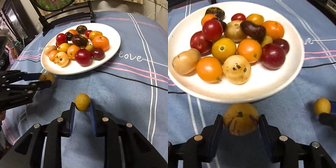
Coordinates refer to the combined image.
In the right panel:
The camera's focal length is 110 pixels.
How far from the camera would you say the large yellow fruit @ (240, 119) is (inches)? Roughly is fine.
4 inches
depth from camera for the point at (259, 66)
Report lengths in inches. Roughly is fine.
7 inches
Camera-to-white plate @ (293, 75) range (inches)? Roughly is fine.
6 inches
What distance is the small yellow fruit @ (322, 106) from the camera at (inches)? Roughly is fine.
5 inches
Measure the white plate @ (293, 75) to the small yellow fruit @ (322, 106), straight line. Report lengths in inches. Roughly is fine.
2 inches
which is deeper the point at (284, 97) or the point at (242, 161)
the point at (284, 97)
